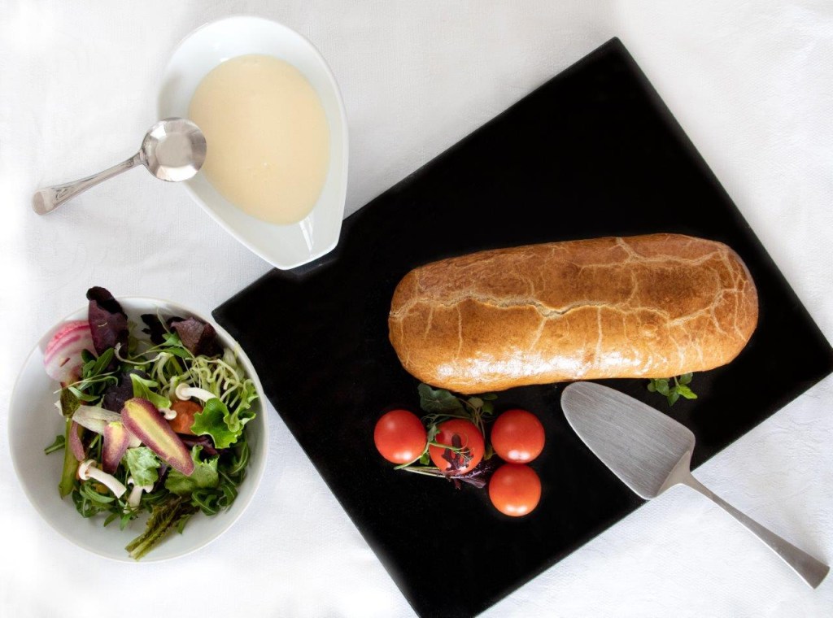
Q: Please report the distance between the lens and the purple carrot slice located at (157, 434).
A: 540 millimeters
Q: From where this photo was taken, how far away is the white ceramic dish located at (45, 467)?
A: 575 millimeters
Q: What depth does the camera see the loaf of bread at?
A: 581 millimeters
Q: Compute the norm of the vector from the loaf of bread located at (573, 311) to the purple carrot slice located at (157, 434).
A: 281 millimeters
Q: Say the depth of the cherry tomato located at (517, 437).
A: 609 millimeters
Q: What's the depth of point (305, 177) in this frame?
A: 590 millimeters
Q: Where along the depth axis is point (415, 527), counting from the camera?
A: 629 millimeters
